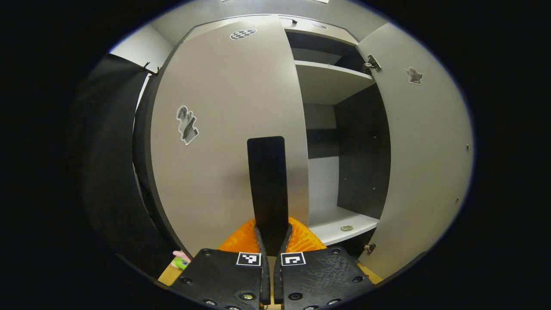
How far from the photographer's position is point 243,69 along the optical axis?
0.600ft

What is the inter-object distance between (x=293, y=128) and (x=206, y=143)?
0.425 ft

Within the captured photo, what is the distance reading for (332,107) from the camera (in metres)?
0.490

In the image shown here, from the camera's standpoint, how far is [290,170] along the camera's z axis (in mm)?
198

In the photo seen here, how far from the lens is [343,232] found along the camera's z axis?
0.240m

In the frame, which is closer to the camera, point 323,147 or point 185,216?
point 185,216

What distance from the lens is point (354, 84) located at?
26.2 cm

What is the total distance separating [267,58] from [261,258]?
0.299 meters

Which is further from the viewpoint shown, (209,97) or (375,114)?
(375,114)

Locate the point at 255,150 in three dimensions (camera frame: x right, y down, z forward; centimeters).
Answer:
(-1.6, -0.6, 11.6)

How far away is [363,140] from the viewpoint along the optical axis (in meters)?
0.340

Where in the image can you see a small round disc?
[345,228]

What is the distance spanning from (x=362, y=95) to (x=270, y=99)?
299mm

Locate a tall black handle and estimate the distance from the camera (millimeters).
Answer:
(267, 172), 116 millimeters

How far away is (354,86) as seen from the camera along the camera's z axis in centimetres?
27.6

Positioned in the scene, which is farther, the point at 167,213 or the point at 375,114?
the point at 375,114

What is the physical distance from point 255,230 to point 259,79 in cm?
23.1

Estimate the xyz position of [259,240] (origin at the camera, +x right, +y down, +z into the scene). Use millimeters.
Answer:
(-11, 76, 91)

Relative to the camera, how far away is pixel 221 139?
184 millimetres
